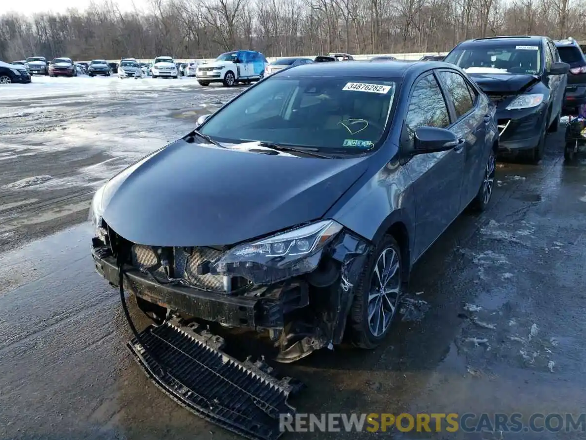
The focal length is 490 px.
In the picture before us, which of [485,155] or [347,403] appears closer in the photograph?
[347,403]

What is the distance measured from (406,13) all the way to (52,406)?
64.0 meters

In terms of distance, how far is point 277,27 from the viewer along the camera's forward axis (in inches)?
2777

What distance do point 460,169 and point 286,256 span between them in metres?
2.55

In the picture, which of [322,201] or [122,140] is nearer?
[322,201]

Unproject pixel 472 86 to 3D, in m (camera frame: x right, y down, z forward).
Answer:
(1.96, -1.46, 5.41)

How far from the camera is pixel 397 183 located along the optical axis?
3249 millimetres

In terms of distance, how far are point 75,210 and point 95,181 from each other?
1.35 m

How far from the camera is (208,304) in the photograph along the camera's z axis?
2611 millimetres

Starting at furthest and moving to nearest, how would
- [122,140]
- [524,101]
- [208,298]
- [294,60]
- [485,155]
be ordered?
[294,60] > [122,140] > [524,101] > [485,155] > [208,298]

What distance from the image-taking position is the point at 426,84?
4.15 metres

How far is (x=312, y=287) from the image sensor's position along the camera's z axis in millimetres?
2666

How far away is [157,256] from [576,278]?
137 inches

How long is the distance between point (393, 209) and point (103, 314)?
88.8 inches

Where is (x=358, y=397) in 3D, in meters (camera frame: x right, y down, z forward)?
(0.37, 1.01, 2.83)

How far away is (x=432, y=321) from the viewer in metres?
3.58

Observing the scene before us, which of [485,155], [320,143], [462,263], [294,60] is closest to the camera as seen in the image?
[320,143]

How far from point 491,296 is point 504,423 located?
1416 mm

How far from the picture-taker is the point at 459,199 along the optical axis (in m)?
4.62

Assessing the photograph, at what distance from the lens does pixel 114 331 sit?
3470 millimetres

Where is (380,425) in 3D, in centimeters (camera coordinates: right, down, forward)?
(46, 109, 264)

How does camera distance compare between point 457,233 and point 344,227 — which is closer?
point 344,227

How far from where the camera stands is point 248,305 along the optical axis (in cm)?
252
